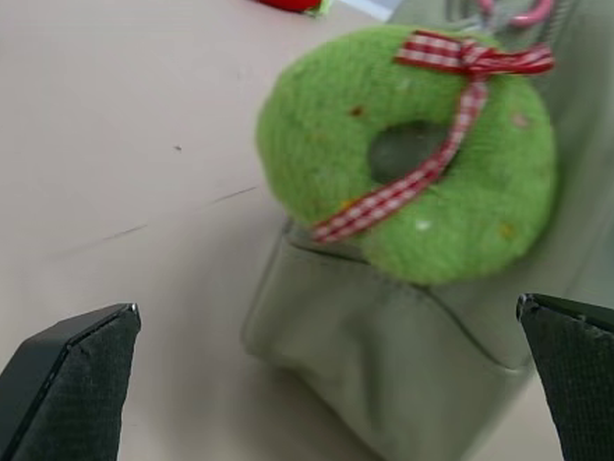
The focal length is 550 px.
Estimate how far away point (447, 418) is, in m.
0.173
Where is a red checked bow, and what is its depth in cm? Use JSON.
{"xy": [429, 50], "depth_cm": 12.3}
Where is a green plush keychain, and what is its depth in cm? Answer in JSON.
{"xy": [408, 144], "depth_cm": 13.4}
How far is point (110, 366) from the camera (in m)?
0.089
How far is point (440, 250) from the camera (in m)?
0.135
